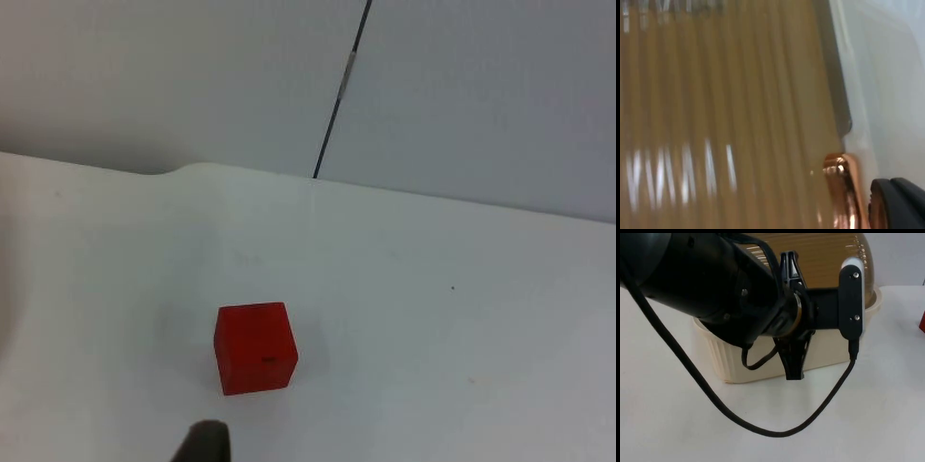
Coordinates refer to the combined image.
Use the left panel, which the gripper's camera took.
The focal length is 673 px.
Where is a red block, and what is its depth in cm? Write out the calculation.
Location: (256, 349)
Edges: (250, 305), (261, 392)
Apparent span = √((261 - 250)² + (392 - 305)²) = 88 px
Physical span ≈ 6.7 cm
Distance from the camera = focal length · physical span / apparent span = 673 · 6.7 / 88 = 51.2 cm
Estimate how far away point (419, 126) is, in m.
0.599
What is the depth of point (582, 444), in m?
0.527
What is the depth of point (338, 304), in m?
0.575
